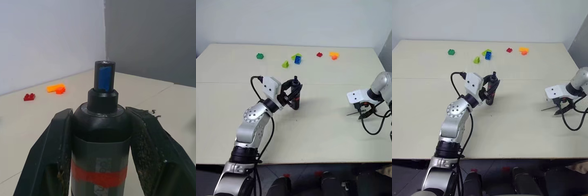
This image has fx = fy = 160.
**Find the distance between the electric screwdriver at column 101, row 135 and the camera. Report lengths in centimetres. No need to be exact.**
The depth is 8 cm.

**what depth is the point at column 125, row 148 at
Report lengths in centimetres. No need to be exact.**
About 9 cm.

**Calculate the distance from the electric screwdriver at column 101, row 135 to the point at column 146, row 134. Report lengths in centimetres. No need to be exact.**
I'd say 2 cm.

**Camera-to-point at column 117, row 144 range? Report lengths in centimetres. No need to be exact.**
Roughly 8 cm.

